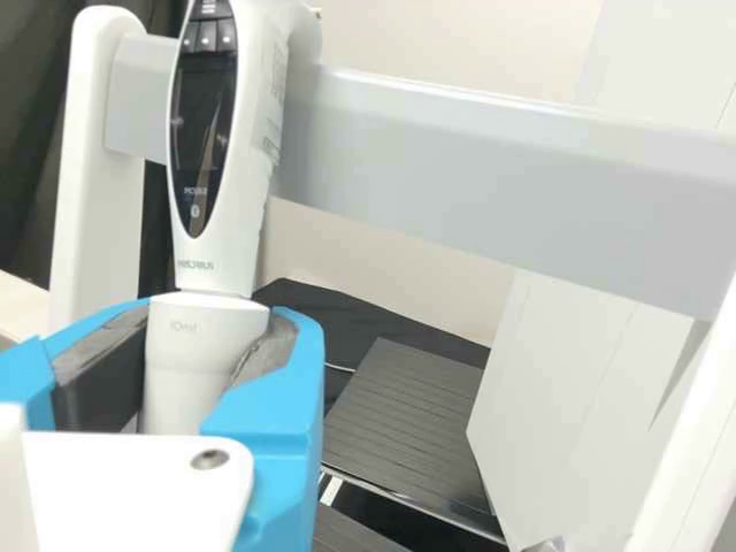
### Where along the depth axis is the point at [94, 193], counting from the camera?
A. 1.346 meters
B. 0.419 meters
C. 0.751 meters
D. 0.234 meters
D

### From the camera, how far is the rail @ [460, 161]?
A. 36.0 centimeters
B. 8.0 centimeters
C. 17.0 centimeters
C

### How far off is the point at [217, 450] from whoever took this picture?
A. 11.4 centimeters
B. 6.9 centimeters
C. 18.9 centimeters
B

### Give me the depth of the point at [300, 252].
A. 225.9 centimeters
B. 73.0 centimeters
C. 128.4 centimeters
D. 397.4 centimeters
C

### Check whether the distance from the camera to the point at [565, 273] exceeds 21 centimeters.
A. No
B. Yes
A

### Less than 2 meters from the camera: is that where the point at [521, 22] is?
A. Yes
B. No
A

